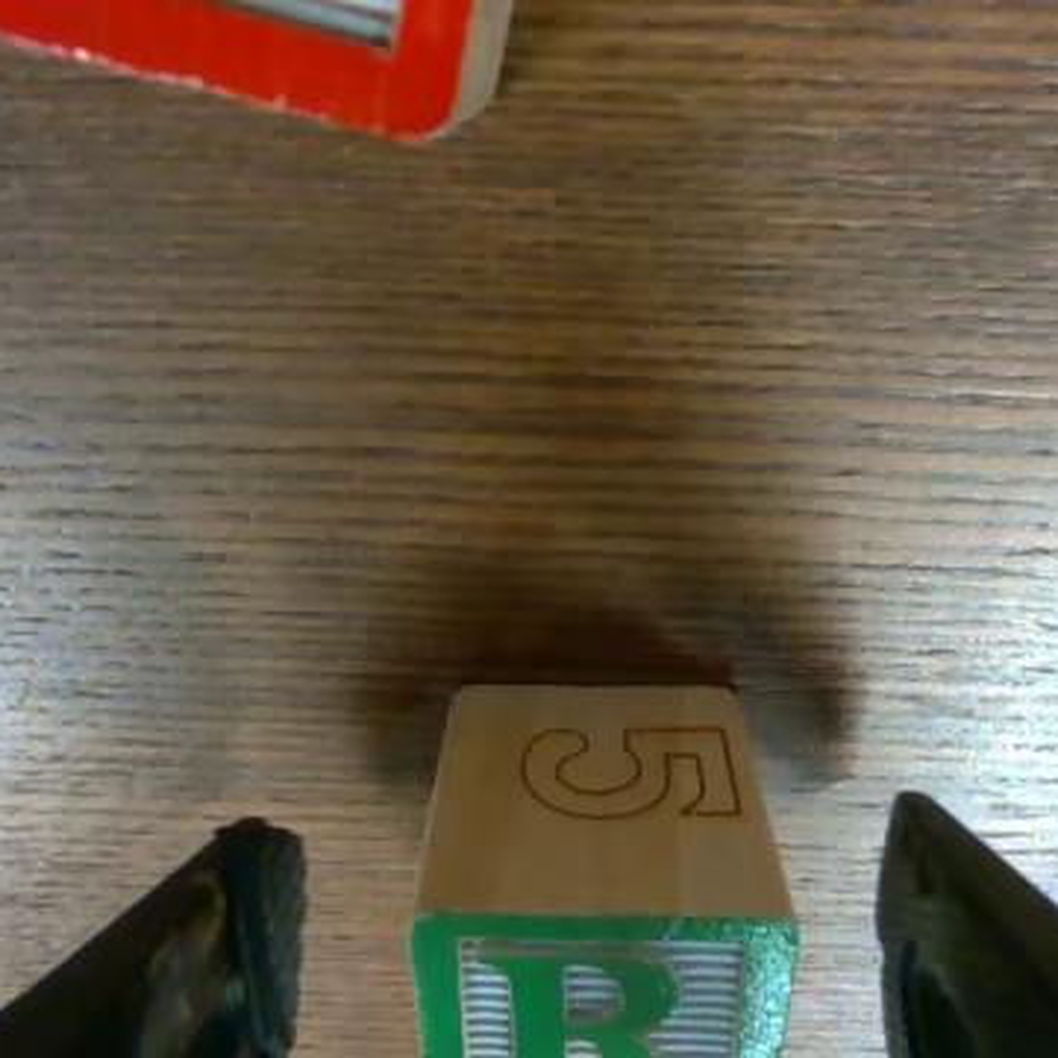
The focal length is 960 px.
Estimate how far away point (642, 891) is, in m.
0.075
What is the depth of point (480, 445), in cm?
8.9
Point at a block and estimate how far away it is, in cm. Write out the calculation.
Location: (603, 927)
Edges: (421, 871), (780, 871)
Size in pixels = 780 - 421 = 359 px
Physical size: about 2.9 cm
Distance from the camera = focal length * physical size / size in pixels = 960 * 2.9 / 359 = 7.8 cm
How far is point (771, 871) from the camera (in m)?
0.077
